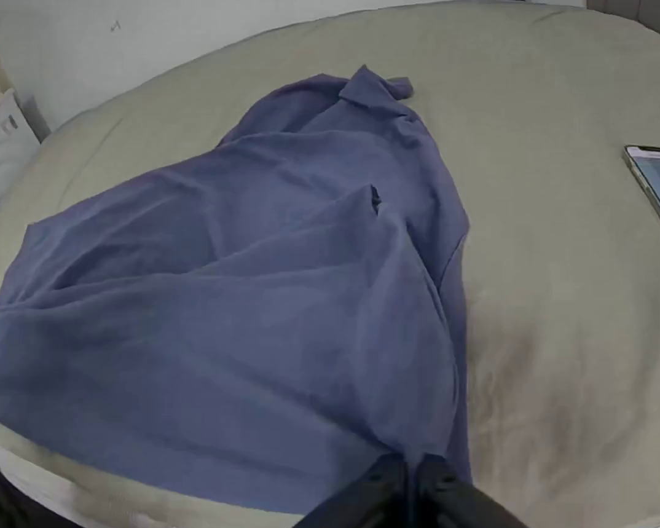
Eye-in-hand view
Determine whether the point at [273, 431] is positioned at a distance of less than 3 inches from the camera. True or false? False.
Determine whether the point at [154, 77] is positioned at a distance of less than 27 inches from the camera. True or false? False.
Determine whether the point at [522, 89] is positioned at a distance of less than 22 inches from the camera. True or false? True.
